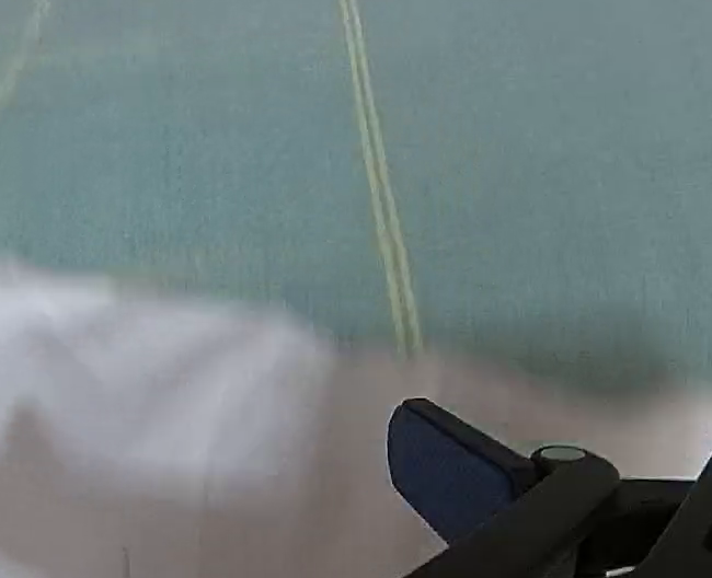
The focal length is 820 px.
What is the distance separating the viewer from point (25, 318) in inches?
8.68

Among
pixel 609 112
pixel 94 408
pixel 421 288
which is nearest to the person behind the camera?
pixel 94 408

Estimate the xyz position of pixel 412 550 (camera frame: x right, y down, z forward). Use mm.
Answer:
(14, 54, 165)

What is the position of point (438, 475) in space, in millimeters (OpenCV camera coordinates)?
(13, 27, 117)

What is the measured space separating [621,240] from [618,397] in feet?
0.179

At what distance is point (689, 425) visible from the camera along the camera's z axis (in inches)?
7.29

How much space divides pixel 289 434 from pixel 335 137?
12.6 cm

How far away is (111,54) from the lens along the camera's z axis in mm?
337

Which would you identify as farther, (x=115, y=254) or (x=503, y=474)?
(x=115, y=254)

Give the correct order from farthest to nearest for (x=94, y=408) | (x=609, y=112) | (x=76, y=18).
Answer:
(x=76, y=18)
(x=609, y=112)
(x=94, y=408)

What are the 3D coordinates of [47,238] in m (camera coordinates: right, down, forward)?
(-0.102, -0.016, 0.257)

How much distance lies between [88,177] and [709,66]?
9.25 inches

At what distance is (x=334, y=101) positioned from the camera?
29.3 cm

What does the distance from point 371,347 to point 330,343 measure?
0.011 m

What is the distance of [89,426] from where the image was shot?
0.636 feet

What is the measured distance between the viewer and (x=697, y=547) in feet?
0.256

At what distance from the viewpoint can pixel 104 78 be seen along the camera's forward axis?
32.4 cm

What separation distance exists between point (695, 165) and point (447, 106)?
90mm

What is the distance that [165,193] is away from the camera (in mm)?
267

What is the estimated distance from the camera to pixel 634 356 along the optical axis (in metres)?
0.202

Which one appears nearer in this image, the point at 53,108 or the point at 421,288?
the point at 421,288

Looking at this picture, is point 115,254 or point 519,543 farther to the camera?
point 115,254

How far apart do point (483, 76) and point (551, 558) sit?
0.779 feet
